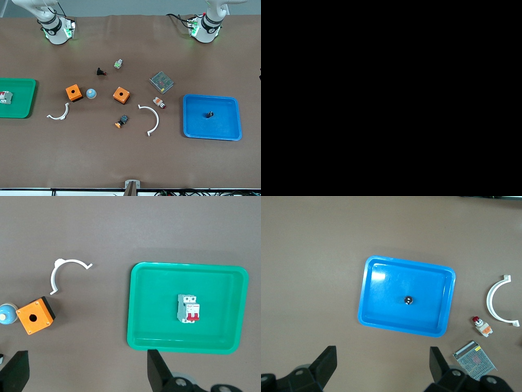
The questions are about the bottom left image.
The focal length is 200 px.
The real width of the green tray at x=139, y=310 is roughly 13.1 inches.
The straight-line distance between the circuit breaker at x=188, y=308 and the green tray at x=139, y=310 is 5.4 inches.
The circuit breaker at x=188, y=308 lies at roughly 21.2 inches from the camera.
